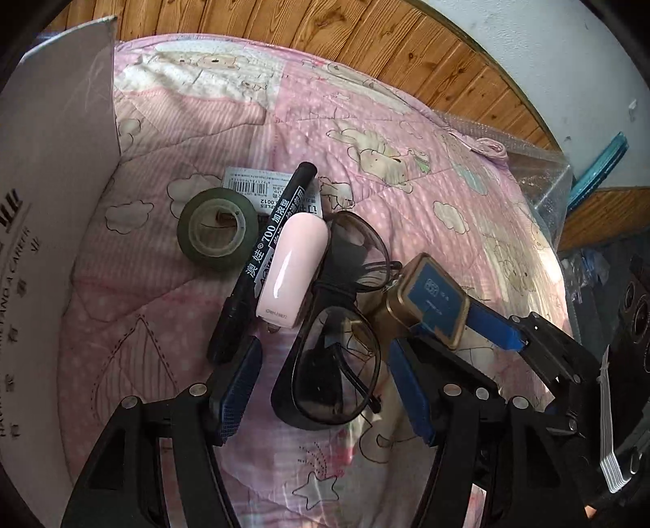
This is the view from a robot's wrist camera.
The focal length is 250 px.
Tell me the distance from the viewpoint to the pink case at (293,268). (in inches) 4.7 inches
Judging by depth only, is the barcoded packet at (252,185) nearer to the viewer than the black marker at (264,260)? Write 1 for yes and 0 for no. 0
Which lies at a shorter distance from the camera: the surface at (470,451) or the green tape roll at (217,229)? the surface at (470,451)
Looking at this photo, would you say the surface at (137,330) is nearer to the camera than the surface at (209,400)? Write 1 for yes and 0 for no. 0
